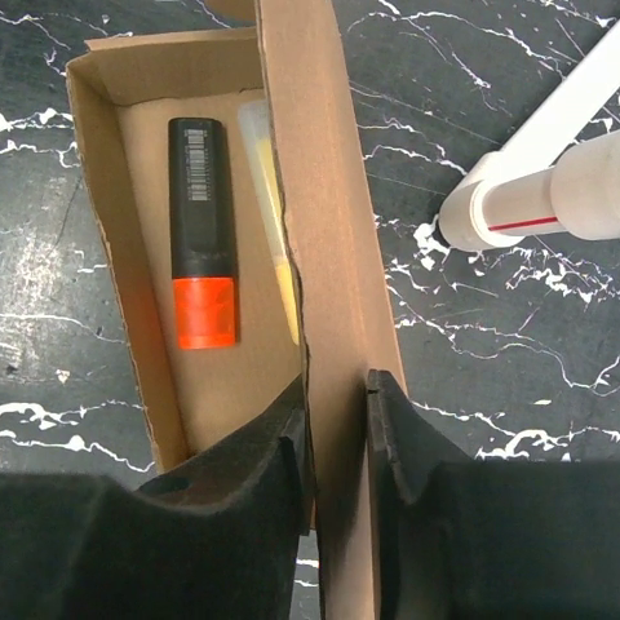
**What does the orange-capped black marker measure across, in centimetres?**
2.7

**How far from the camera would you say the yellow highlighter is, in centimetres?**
26.4

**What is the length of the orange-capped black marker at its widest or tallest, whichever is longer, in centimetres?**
10.3

